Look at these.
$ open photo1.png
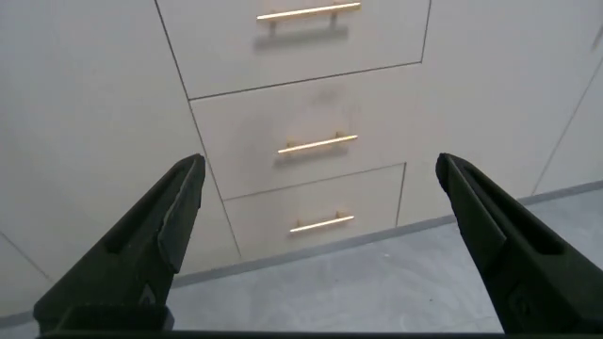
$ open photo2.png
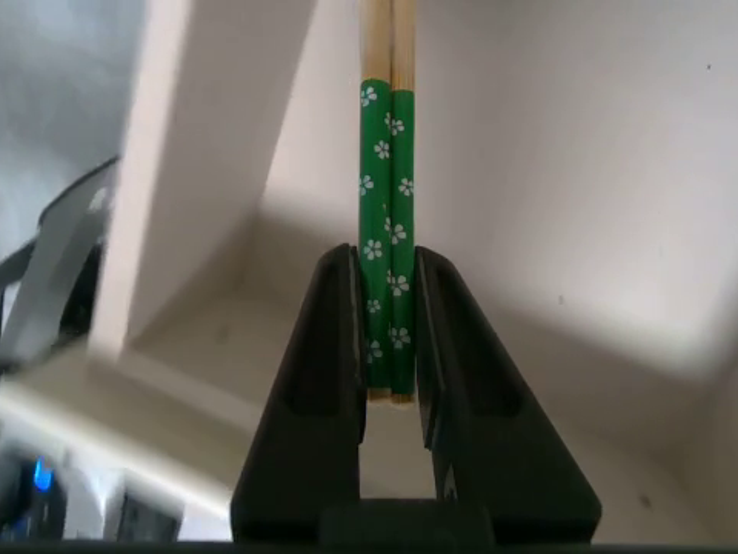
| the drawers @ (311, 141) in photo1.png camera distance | 63.0 centimetres |
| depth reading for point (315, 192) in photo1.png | 72.7 centimetres |
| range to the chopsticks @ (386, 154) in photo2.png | 12.0 centimetres |
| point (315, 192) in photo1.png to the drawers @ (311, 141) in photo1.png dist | 14.8 centimetres |
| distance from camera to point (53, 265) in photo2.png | 54.8 centimetres |
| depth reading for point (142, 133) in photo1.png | 52.5 centimetres |
